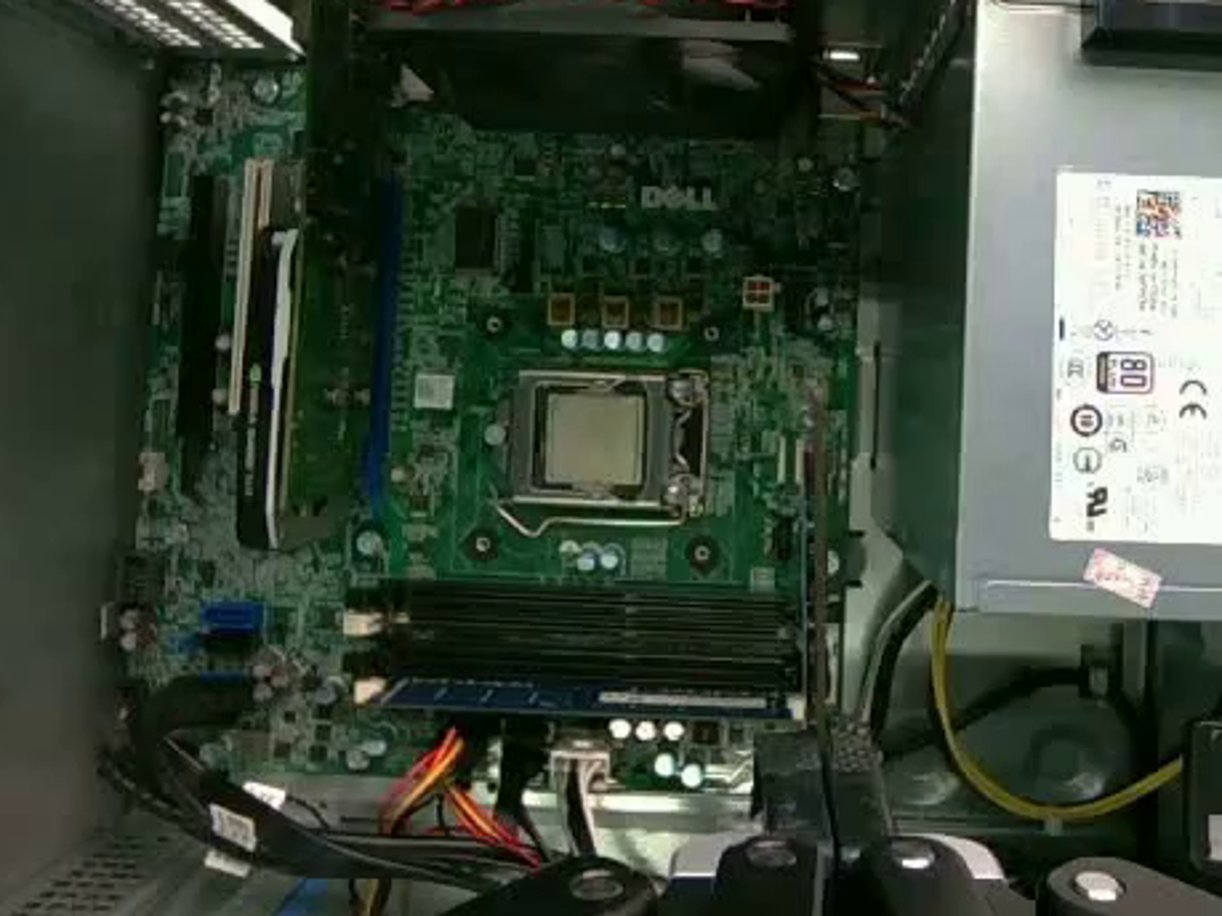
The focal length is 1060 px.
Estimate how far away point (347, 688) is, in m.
0.35
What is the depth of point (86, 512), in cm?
33.6
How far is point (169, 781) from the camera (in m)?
0.29
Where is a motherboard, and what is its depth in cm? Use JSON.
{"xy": [501, 392], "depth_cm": 36.2}
